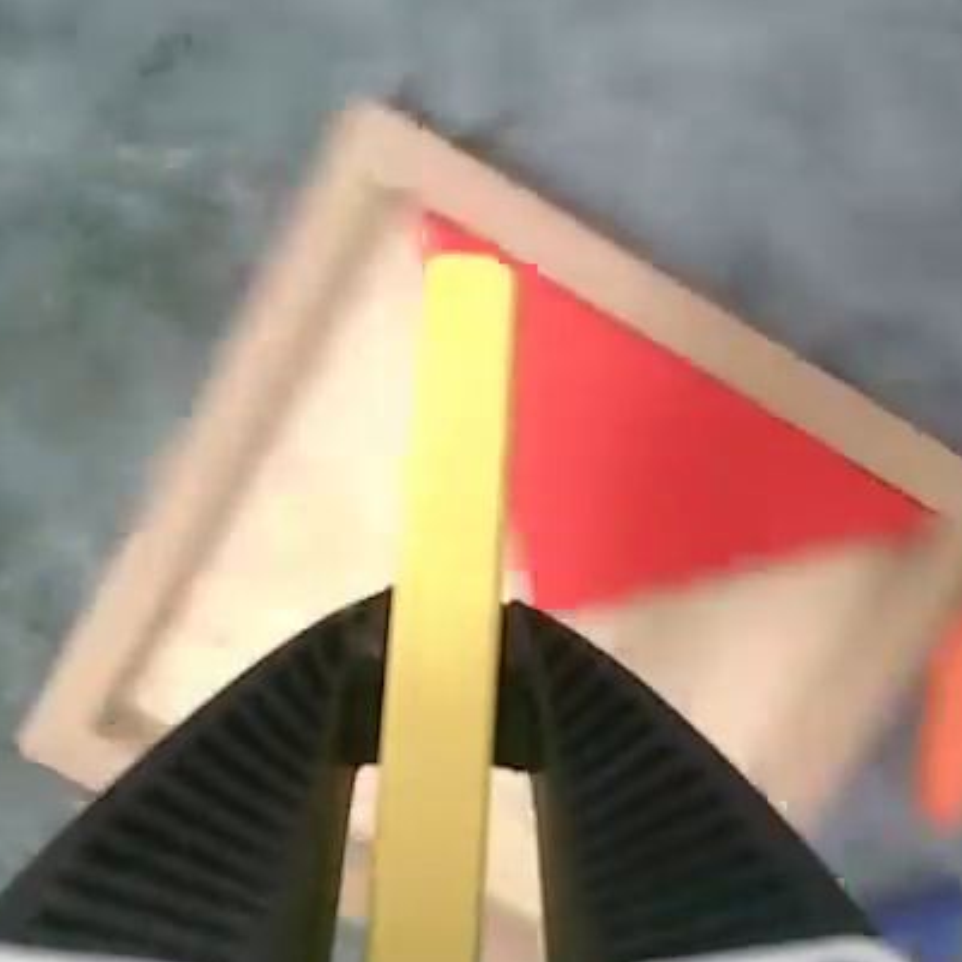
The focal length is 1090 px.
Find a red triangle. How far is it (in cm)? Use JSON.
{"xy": [658, 457], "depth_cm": 17.3}
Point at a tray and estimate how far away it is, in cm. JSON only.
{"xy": [185, 528], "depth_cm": 17.7}
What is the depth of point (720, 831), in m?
0.091
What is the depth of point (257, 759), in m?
0.097
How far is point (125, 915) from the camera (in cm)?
8.0
